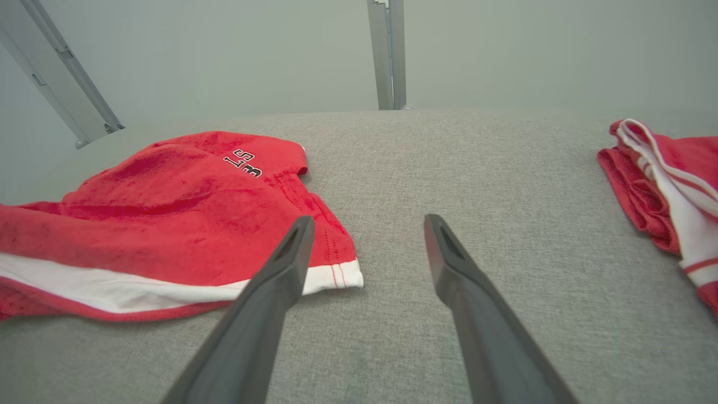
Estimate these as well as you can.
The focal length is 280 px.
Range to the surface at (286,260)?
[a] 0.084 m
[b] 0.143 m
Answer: a
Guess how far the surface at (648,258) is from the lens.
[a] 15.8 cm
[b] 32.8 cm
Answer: a
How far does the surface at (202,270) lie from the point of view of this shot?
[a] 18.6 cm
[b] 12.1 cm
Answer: a
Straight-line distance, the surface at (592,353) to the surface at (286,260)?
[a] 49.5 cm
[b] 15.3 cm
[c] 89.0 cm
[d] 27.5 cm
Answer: b
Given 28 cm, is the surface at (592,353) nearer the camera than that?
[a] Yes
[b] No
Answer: a
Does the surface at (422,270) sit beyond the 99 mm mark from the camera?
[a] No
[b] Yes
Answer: b
